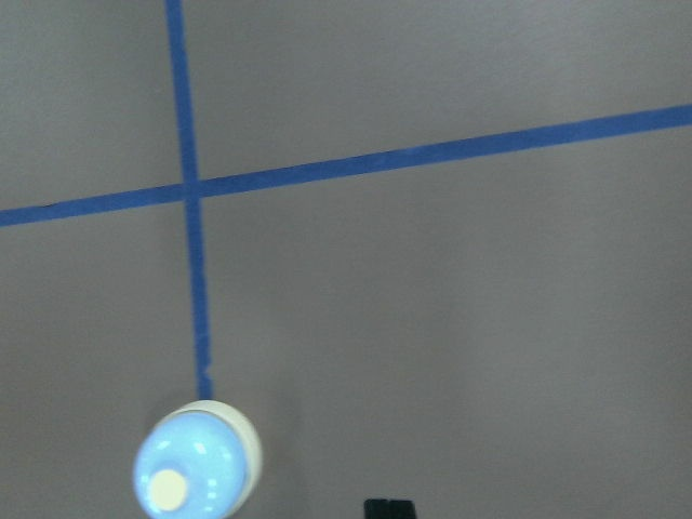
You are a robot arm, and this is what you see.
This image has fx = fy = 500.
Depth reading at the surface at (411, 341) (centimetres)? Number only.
26.1
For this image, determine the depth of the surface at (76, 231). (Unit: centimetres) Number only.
29.5
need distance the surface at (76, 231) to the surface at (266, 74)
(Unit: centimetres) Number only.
14.6
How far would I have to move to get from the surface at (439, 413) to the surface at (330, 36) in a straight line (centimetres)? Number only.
20.7
